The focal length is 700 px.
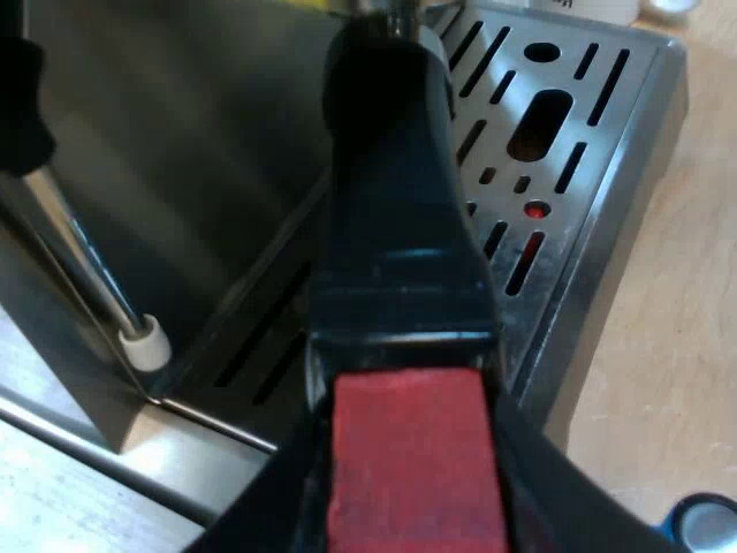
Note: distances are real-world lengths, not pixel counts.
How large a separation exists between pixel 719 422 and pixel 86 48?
0.26m

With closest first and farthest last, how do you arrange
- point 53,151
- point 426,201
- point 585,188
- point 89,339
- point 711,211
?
point 426,201
point 53,151
point 89,339
point 585,188
point 711,211

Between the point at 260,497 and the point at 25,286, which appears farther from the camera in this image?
the point at 25,286

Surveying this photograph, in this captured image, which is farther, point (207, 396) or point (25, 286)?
point (207, 396)

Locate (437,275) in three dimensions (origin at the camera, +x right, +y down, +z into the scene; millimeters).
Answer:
(8, -3, 96)

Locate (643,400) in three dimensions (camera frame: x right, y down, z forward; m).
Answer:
(0.111, 0.044, 0.294)

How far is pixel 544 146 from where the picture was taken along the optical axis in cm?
32.4

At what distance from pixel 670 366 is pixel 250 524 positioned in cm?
26.5

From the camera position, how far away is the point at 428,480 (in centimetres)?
8.2

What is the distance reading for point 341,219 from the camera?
106 millimetres

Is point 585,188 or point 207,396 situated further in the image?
point 585,188

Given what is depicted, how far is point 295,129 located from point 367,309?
0.20 metres

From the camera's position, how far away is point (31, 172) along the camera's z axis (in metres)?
0.16

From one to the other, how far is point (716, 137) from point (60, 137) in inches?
14.08

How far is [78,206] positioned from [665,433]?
23.2cm

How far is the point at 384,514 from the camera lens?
0.08 metres

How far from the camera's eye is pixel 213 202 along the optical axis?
24.0cm

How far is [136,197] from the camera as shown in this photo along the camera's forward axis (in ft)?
0.67

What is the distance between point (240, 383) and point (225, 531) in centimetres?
16.8

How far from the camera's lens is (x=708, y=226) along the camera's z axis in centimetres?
35.6

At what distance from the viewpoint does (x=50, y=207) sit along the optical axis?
171 mm

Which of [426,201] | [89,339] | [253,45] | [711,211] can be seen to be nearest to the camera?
[426,201]

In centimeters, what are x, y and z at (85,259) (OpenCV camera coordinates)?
(-7.8, -0.9, 18.8)
